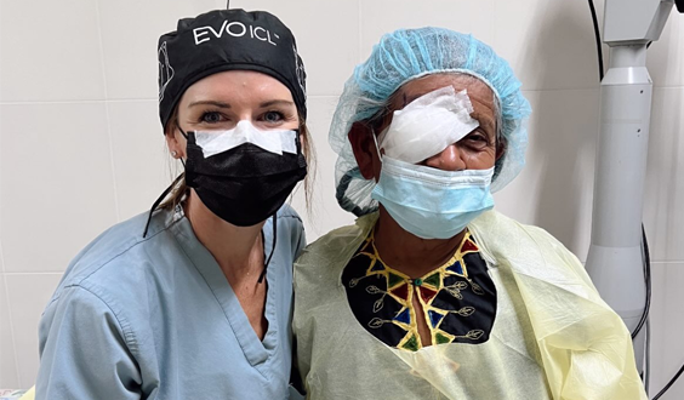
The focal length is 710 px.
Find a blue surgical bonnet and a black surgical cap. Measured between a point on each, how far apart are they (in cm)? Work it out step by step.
Blue surgical bonnet: at (411, 66), depth ≈ 82.6 cm
Black surgical cap: at (228, 53), depth ≈ 76.5 cm
Gap across the image ≈ 20.4 cm
Depth gap = 82.6 - 76.5 = 6.1 cm
Straight-line distance = √(gap across the image² + depth gap²) = √(20.4² + 6.1²) = 21.3 cm
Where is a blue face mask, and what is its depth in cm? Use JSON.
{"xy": [432, 196], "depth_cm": 79.8}
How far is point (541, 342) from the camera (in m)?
0.810
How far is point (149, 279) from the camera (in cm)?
78.8
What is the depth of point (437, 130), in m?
0.788
